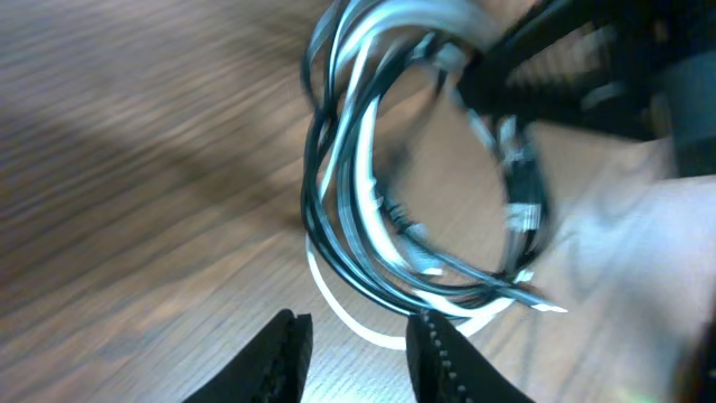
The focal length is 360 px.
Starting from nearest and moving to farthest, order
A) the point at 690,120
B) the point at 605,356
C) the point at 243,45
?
the point at 690,120, the point at 243,45, the point at 605,356

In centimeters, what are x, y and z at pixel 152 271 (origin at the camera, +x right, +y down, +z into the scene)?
(-11.1, 3.7, 19.3)

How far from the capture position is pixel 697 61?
10.9 centimetres

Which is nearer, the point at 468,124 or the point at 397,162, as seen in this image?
the point at 397,162

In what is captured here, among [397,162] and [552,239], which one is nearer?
[397,162]

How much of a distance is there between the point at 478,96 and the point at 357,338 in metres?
0.159

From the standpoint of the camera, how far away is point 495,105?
0.169 m

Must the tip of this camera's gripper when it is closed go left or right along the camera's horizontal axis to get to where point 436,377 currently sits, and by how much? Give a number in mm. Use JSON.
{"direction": "right", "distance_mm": 17}

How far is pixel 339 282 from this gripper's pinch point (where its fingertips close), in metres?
0.142

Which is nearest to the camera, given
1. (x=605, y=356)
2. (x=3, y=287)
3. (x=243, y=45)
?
(x=3, y=287)

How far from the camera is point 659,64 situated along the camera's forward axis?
115 millimetres

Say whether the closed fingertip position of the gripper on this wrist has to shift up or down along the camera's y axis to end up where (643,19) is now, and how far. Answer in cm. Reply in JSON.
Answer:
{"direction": "up", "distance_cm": 9.0}

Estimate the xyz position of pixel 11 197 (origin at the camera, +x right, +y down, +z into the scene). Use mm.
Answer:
(-171, -2, 176)

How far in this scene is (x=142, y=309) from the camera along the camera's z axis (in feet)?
0.611

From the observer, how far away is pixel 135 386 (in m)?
0.176

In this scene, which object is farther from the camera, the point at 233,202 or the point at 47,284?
the point at 233,202

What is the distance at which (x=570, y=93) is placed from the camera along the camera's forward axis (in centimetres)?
14.7

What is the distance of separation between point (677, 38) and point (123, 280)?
249 millimetres

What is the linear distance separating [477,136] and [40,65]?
1.006ft

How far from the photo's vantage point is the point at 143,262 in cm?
19.2

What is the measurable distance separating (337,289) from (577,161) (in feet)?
0.980

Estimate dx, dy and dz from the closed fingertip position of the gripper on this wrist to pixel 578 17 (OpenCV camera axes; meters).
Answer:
(0.076, -0.097, 0.029)

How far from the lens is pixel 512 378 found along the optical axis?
272mm

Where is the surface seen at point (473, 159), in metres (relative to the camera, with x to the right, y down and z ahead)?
(0.098, -0.037, 0.314)

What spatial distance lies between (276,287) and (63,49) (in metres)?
0.181

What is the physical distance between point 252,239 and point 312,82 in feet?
0.403

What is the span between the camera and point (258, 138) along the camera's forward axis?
0.781 ft
